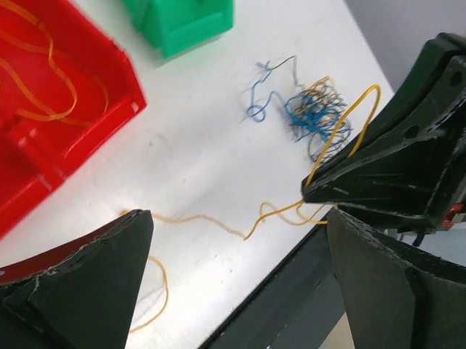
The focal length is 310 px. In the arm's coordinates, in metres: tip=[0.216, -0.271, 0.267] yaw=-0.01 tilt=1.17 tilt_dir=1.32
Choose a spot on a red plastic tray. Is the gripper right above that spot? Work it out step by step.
Red plastic tray: pixel (2, 174)
Going straight down, the gripper lands at: (131, 238)
Error right in the image ≈ -0.129 m
Error up in the image ≈ 0.058 m
Image right, in the arm's axes = (cos(yaw), sin(yaw)) = (cos(-0.01), sin(-0.01)) = (1.000, -0.010)
Image up, in the arm's axes = (-sin(yaw), cos(yaw)) = (0.010, 1.000)
Move = error right * image right + error up * image up = -0.129 * (1.000, -0.010) + 0.058 * (0.010, 1.000) = (-0.128, 0.059) m
Target = tip + move = (0.216, -0.271) + (-0.128, 0.059) = (0.088, -0.212) m
Length of the move = sqrt((-0.128)^2 + 0.059^2) = 0.141 m
Lined up (within 0.02 m)? 0.141 >= 0.02, so no
